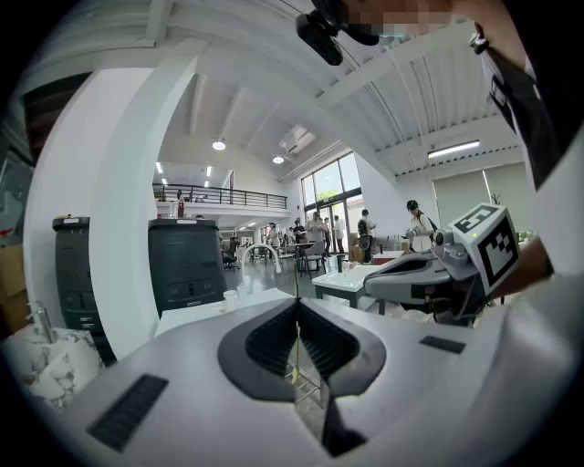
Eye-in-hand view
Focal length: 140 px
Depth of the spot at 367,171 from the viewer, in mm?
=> around 4196 millimeters
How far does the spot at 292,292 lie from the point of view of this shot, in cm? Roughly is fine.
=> around 226 centimeters
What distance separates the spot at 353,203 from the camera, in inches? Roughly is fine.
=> around 196 inches
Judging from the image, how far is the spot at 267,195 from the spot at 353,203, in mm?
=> around 3829 millimeters
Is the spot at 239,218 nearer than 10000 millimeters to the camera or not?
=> yep
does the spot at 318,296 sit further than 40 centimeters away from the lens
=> yep
